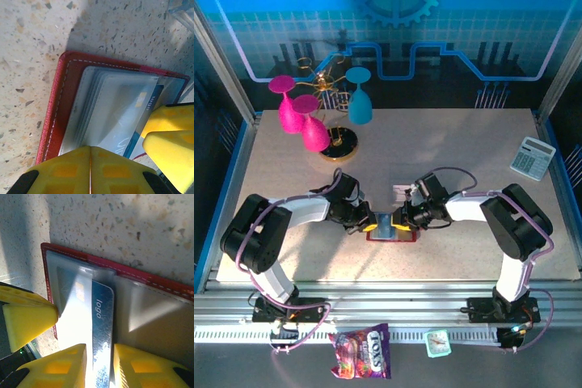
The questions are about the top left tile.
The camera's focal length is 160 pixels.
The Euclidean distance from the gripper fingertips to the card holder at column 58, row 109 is 38 mm.
